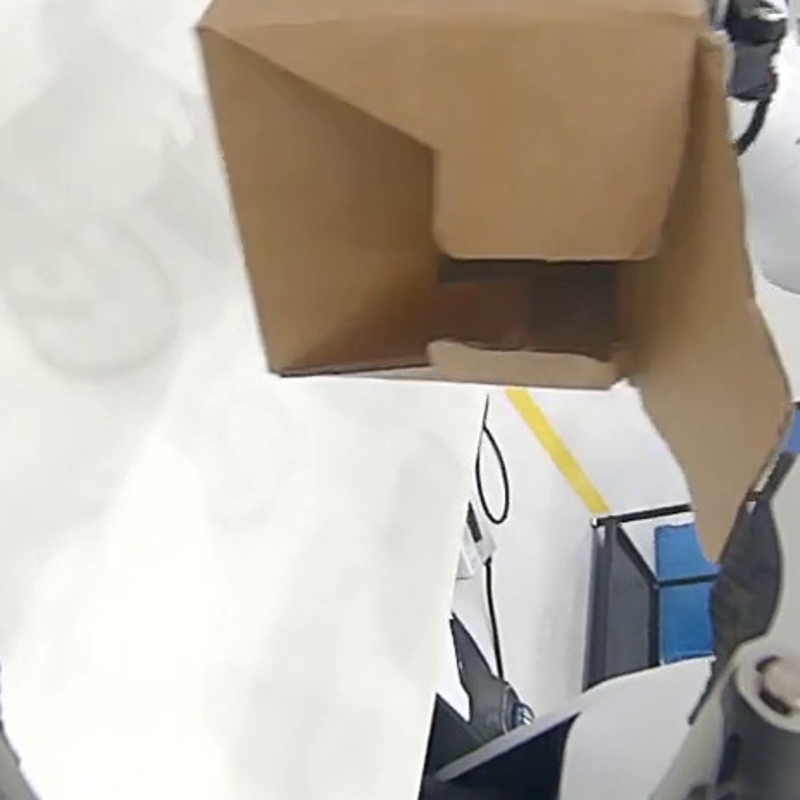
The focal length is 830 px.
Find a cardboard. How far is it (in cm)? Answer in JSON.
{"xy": [468, 85], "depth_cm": 13.1}
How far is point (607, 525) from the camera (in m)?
2.375
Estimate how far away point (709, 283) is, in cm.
12.7
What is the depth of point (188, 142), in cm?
38.8
